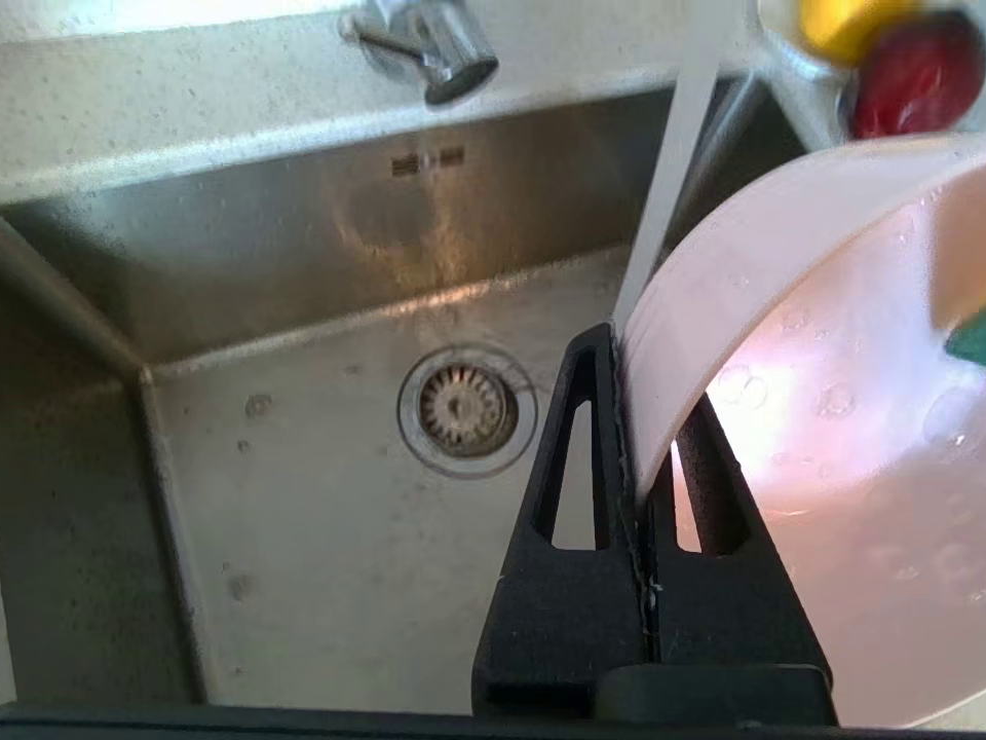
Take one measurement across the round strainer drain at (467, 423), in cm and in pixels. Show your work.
True span ~ 11.9 cm
Endpoints: (467, 345), (467, 477)
Span in the image = 477 - 345 = 132 px
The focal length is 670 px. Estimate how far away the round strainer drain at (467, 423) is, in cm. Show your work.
Distance = focal length * true span / span in the image = 670 * 11.9 / 132 = 60.4 cm
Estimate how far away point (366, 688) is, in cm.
47.9
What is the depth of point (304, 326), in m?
0.577
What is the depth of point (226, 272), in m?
0.478
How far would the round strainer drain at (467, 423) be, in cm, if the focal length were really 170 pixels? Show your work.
Distance = focal length * true span / span in the image = 170 * 11.9 / 132 = 15.3 cm
